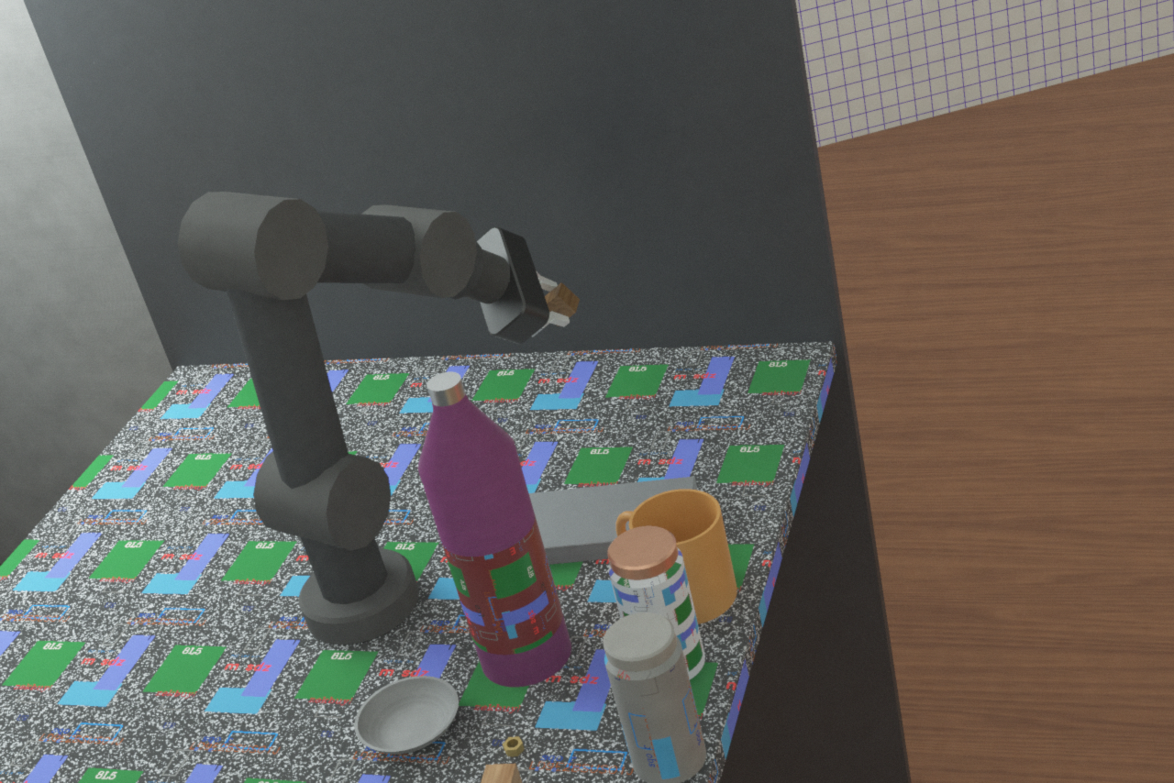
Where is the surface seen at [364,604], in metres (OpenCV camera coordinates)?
(-0.221, 0.212, 1.589)

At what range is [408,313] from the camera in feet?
6.71

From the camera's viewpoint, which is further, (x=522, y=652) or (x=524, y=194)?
(x=524, y=194)

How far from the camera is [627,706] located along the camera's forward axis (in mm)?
1299

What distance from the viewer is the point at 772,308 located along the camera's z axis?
6.207ft

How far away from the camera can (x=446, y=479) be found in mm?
1374

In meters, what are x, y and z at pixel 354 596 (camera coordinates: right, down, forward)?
(-0.231, 0.204, 1.593)

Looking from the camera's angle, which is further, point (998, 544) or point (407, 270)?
point (998, 544)

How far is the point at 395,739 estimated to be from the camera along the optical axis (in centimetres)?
145.8

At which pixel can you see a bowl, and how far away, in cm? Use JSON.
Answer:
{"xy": [406, 714], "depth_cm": 148.4}

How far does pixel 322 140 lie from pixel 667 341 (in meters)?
0.48

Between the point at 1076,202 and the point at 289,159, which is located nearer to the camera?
the point at 289,159

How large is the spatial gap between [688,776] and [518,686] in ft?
0.72

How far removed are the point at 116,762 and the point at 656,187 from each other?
853 millimetres

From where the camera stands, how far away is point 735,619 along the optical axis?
1506 mm

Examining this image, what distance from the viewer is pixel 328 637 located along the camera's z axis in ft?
5.23

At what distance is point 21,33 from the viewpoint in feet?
6.95

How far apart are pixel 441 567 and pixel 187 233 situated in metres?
0.45

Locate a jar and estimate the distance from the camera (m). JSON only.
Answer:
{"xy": [656, 585], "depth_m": 1.379}
